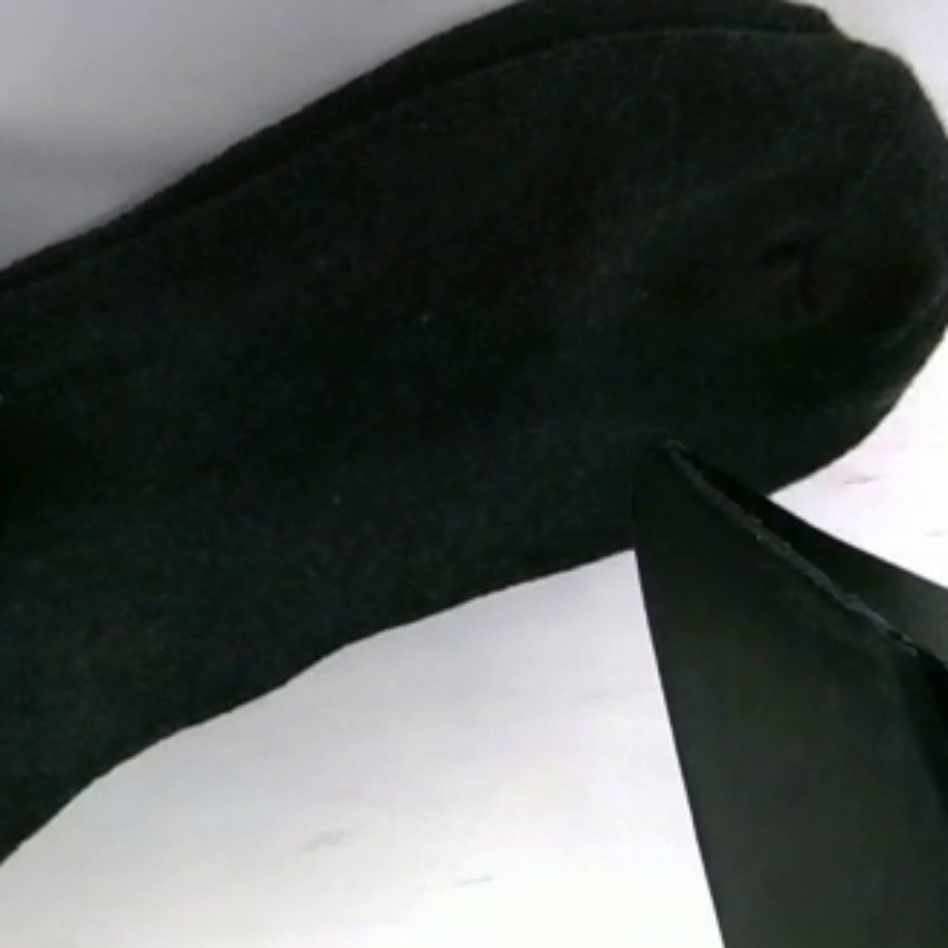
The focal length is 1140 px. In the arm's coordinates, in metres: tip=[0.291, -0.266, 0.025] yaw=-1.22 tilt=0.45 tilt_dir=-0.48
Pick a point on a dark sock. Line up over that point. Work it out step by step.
Dark sock: at (346, 389)
Spot straight below the gripper: (286, 418)
Gap right in the picture ~ 0.008 m
Gap up in the picture ~ 0.004 m
Picture right, in the arm's axes = (cos(yaw), sin(yaw)) = (cos(-1.22), sin(-1.22)) = (0.344, -0.939)
Picture up, in the arm's axes = (-sin(yaw), cos(yaw)) = (0.939, 0.344)
Move = gap right * picture right + gap up * picture up = 0.008 * (0.344, -0.939) + 0.004 * (0.939, 0.344) = (0.007, -0.006) m
New position = tip + move = (0.291, -0.266) + (0.007, -0.006) = (0.298, -0.272) m
Distance to move = sqrt(0.007**2 + (-0.006)**2) = 0.009 m
Lined up before moving (within 0.02 m)? 0.009 < 0.02, so yes
